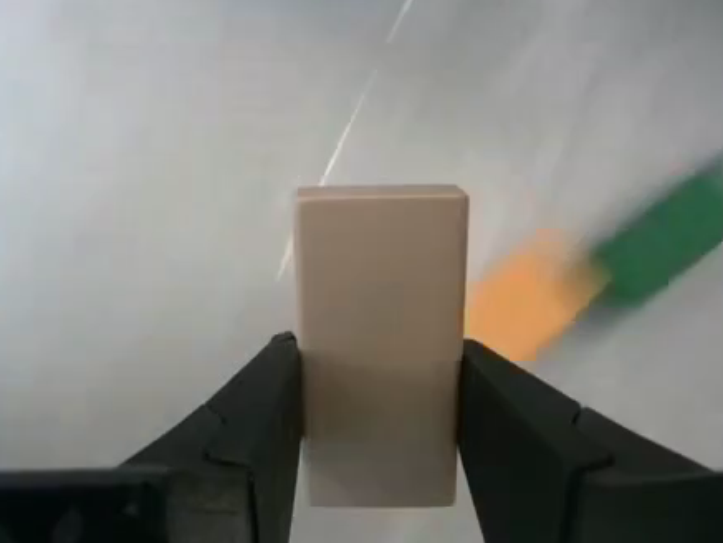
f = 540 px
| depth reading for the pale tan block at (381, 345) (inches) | 3.8 |
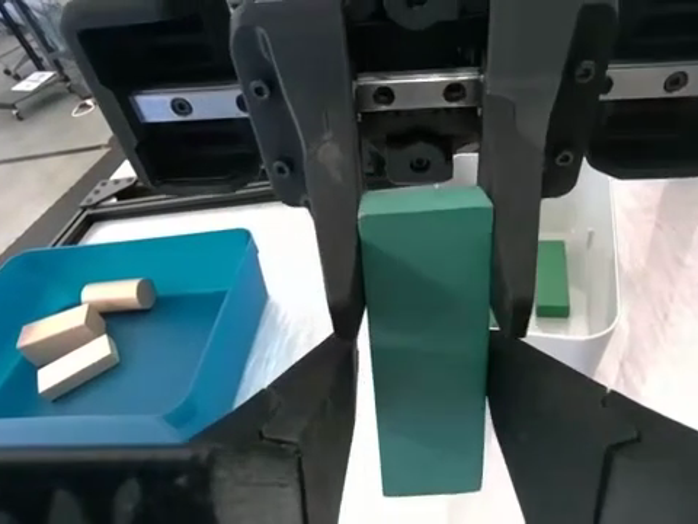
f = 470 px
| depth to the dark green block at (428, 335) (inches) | 3.9 |
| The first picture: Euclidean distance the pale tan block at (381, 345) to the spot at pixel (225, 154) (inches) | 5.8 |
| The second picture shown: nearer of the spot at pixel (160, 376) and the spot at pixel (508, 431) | spot at pixel (508, 431) |
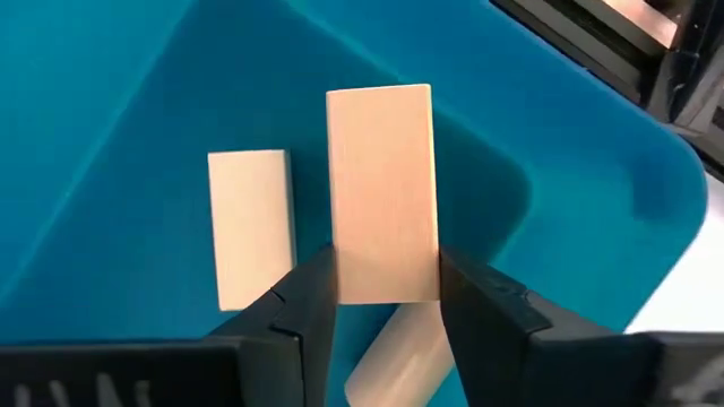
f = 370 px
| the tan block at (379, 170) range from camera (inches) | 4.0 |
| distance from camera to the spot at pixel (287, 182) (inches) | 5.6 |
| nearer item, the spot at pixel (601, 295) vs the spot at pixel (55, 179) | spot at pixel (601, 295) |
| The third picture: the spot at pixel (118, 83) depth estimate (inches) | 5.8 |
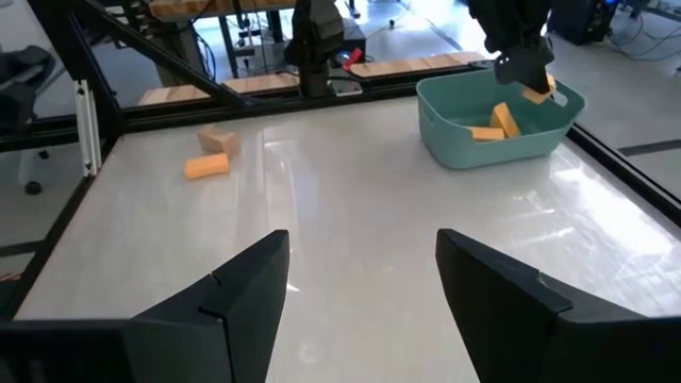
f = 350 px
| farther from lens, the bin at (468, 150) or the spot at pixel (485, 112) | spot at pixel (485, 112) |
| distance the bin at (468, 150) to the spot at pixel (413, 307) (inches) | 8.8 |
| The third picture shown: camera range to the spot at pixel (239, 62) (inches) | 6.1 |
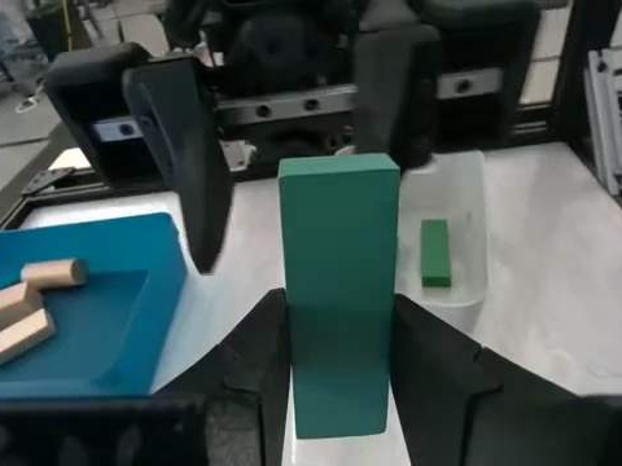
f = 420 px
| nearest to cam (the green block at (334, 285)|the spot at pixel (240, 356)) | spot at pixel (240, 356) |
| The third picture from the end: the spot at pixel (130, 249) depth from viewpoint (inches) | 6.3 |
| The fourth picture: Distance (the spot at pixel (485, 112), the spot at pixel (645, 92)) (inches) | 99.4 |
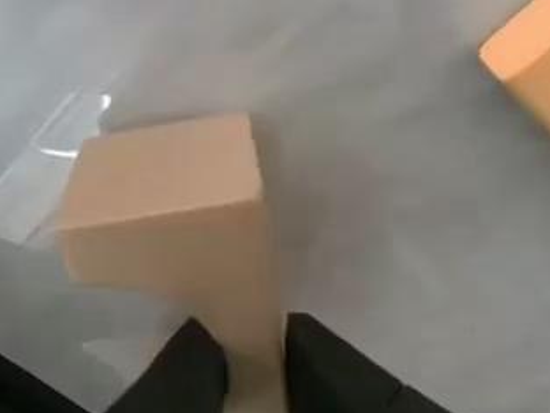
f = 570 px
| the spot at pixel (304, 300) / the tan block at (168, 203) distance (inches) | 2.3 |
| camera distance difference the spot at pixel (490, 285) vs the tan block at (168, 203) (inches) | 1.8 |
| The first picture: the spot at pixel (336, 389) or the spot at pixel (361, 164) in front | spot at pixel (336, 389) |
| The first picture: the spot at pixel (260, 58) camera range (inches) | 9.0 |
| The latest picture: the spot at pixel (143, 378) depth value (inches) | 2.9 |
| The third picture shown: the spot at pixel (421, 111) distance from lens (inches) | 4.1 |
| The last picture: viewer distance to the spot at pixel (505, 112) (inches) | 4.3 |
